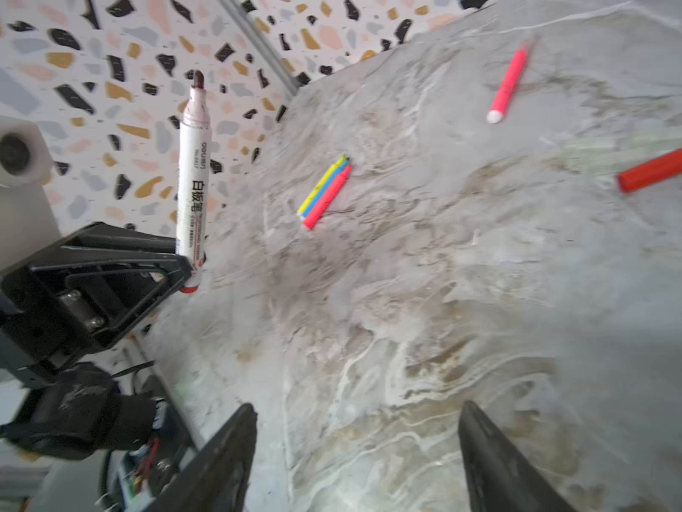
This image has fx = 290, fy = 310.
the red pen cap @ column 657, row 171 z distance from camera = 192 mm
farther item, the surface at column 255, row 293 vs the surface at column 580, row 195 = the surface at column 255, row 293
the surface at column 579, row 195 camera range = 228 mm
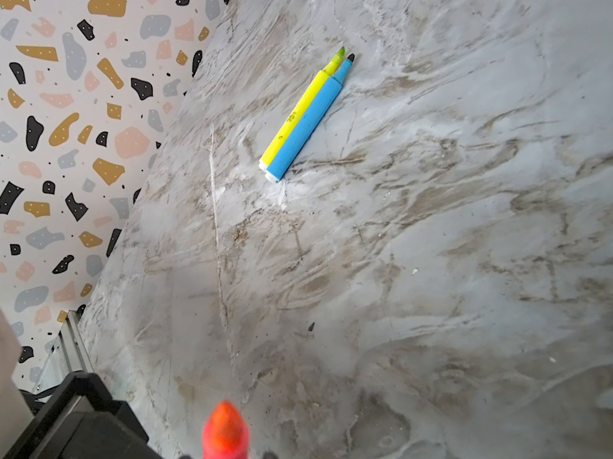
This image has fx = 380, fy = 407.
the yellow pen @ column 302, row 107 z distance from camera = 359 mm
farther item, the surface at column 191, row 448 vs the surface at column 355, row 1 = the surface at column 355, row 1
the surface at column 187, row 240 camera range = 435 mm
